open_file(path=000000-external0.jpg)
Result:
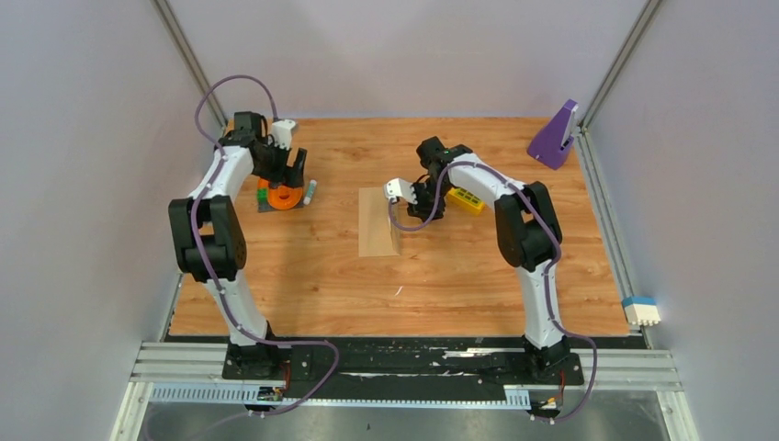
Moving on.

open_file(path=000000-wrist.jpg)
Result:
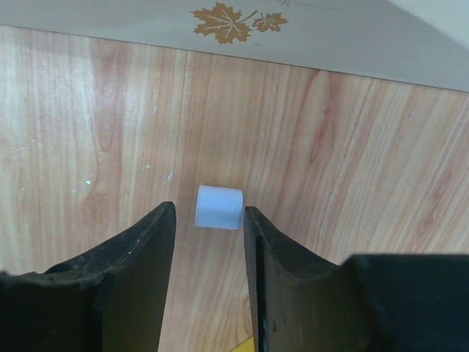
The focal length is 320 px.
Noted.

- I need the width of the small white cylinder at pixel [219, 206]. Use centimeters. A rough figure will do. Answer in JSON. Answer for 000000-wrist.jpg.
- {"value_cm": 2}
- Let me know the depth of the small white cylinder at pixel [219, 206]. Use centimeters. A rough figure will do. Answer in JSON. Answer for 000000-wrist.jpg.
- {"value_cm": 14}
